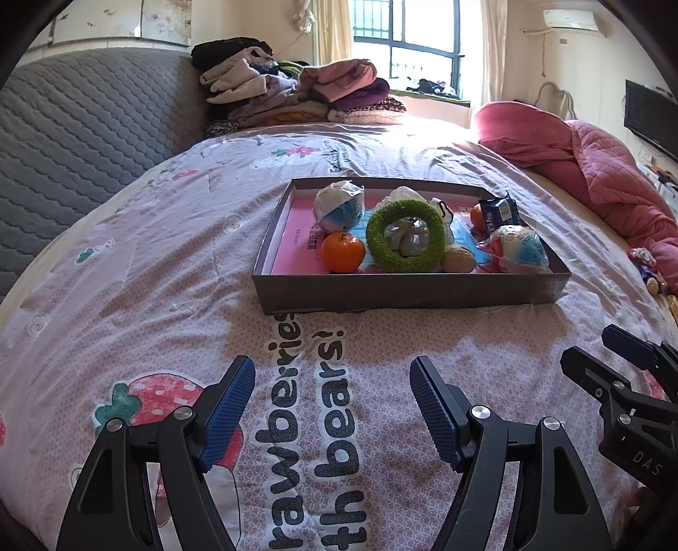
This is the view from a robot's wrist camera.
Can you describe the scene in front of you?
I'm looking over a bed with a strawberry-patterned sheet, where a shallow grey box holds small items such as wrapped packets, an orange fruit and a fuzzy green object. Behind it are a pile of folded clothes and blankets and a bright window, with a pink quilt off to the right. My black gripper fingers are in the foreground.
How much is the distance from the walnut at (x=458, y=260) to the printed pink bedsheet at (x=126, y=271)? In cm, please. Number only.
34.7
Would the shallow grey box at (x=406, y=292) be more than 10 cm from the camera in this shot? Write 1 for yes and 0 for no.
1
In this picture, how far from the camera is the walnut at (x=458, y=260)? In cm, please. Number only.
20.6
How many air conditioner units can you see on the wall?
Just one
Can you tell how far the printed pink bedsheet at (x=126, y=271) is from the camera? In cm, please. Number only.
23.2
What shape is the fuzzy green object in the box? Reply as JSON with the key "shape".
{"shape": "ring"}
